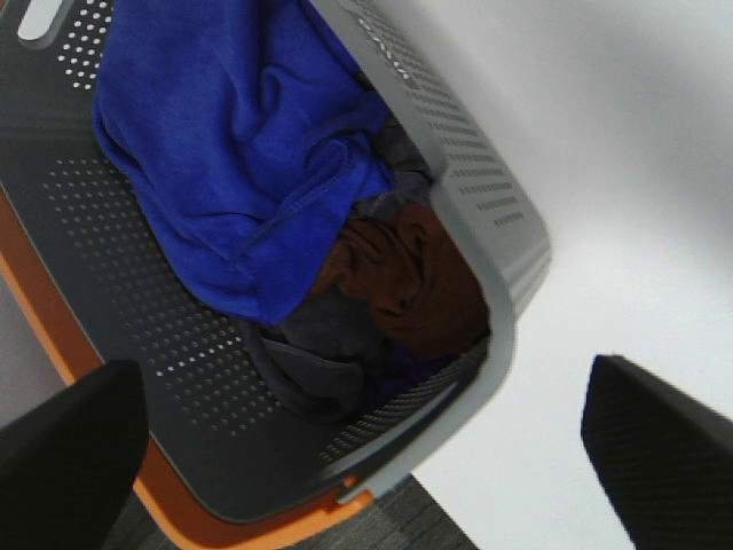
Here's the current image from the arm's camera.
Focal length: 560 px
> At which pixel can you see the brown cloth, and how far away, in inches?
(402, 269), 15.7 inches
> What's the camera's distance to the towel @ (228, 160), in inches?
16.4 inches
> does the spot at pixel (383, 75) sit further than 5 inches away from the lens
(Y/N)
Y
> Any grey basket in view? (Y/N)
Y
